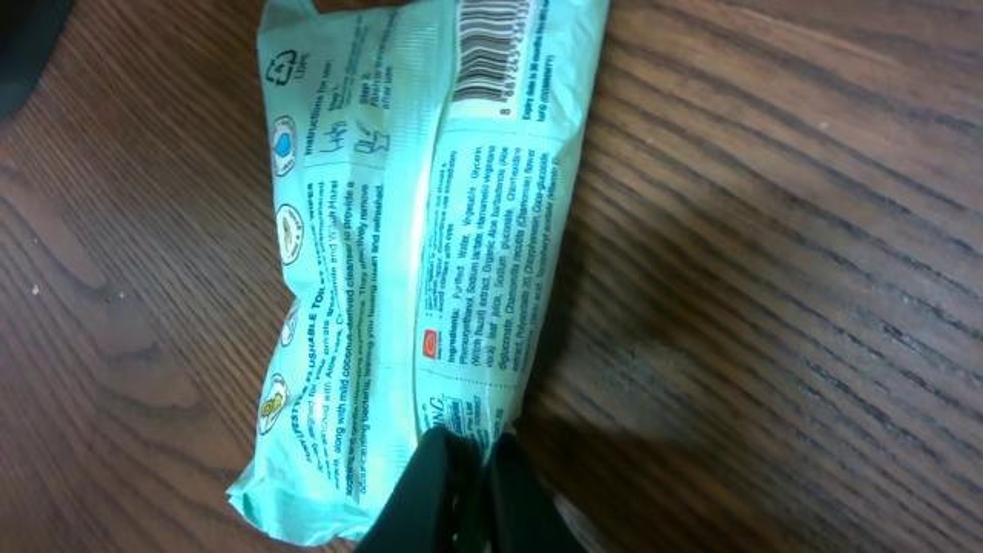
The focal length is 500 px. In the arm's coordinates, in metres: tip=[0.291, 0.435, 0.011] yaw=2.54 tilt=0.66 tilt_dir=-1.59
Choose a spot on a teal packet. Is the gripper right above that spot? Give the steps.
Teal packet: pixel (427, 92)
Going straight down, the gripper lands at: (485, 457)
Gap right in the picture ≈ -0.014 m
Gap up in the picture ≈ 0.074 m
Picture right, in the arm's axes = (cos(yaw), sin(yaw)) = (cos(2.54), sin(2.54)) = (-0.824, 0.566)
Picture up, in the arm's axes = (-sin(yaw), cos(yaw)) = (-0.566, -0.824)
Move = gap right × picture right + gap up × picture up = -0.014 × (-0.824, 0.566) + 0.074 × (-0.566, -0.824) = (-0.030, -0.069) m
Goal = tip + move = (0.291, 0.435) + (-0.030, -0.069) = (0.261, 0.366) m
Distance to move = √((-0.030)² + (-0.069)²) = 0.075 m
Lined up (within 0.02 m)? 0.075 ≥ 0.02, so no
